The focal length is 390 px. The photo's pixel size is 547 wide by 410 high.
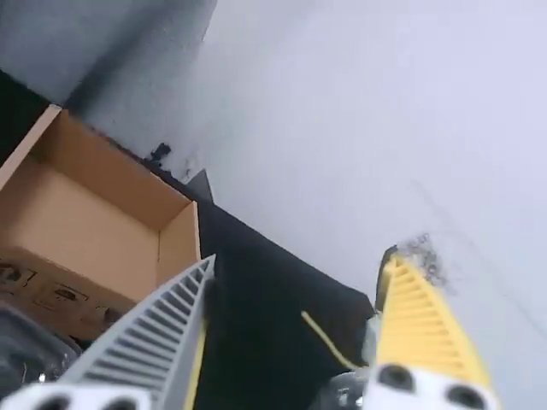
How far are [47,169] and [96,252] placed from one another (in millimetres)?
95

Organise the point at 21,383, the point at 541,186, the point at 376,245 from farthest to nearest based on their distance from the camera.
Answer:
1. the point at 376,245
2. the point at 541,186
3. the point at 21,383

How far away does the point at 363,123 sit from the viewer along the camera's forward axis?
0.834m

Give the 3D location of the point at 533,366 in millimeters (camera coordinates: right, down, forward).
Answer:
(370, 228, 530)

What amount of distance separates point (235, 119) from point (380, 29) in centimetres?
49.9

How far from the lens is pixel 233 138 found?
1.165m

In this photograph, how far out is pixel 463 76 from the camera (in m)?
0.685

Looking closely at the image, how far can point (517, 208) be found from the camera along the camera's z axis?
0.592 metres

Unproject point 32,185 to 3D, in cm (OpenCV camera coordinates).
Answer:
(-19.9, -1.2, 33.3)

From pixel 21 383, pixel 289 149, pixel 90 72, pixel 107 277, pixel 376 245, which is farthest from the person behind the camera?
pixel 289 149

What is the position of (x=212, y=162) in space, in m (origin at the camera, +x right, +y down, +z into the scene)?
(-0.167, -0.119, 1.231)

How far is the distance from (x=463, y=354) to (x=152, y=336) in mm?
70

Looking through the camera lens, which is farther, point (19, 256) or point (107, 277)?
point (107, 277)

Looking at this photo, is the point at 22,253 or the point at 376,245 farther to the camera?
the point at 376,245

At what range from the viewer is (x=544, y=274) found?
0.548 m

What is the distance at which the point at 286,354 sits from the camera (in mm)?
453

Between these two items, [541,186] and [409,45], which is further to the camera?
[409,45]

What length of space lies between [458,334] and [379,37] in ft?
2.824

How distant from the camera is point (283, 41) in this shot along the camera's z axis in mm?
1068

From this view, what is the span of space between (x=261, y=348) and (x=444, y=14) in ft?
2.244

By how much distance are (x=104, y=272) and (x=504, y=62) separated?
671mm

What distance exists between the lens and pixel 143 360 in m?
0.084

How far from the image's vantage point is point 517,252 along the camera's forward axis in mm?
579
